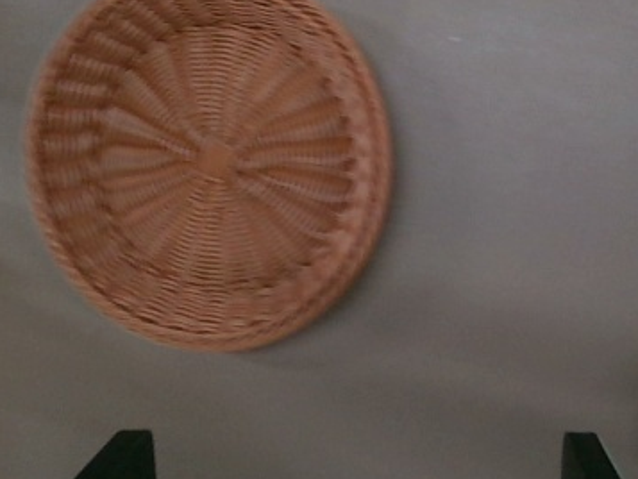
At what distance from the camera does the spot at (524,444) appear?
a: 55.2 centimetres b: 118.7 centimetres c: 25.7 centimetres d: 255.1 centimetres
a
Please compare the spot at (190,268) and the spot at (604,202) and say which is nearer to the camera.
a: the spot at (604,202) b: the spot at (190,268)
a
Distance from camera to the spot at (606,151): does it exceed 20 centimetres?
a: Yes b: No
a
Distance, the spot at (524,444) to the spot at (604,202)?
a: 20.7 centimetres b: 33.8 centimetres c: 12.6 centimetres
a
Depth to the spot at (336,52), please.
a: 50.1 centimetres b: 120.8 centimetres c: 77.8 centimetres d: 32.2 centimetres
a
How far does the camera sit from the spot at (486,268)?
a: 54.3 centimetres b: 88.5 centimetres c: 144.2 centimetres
a
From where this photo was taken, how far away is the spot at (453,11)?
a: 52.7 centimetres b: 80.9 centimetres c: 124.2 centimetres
a
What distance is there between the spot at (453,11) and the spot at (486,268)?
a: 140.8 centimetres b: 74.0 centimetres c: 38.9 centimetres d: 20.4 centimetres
d
